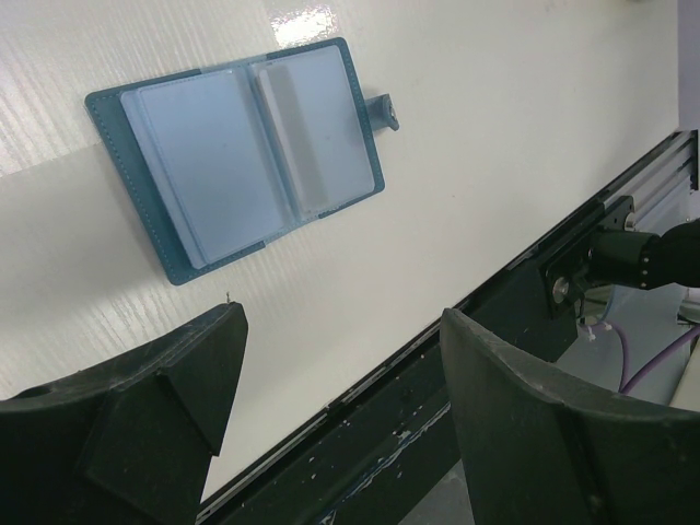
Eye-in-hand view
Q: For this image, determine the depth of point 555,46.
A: approximately 403 mm
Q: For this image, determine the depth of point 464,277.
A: approximately 381 mm
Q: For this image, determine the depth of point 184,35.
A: approximately 221 mm
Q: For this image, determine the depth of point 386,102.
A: approximately 276 mm
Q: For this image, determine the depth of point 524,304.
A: approximately 437 mm
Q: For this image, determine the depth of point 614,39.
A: approximately 461 mm
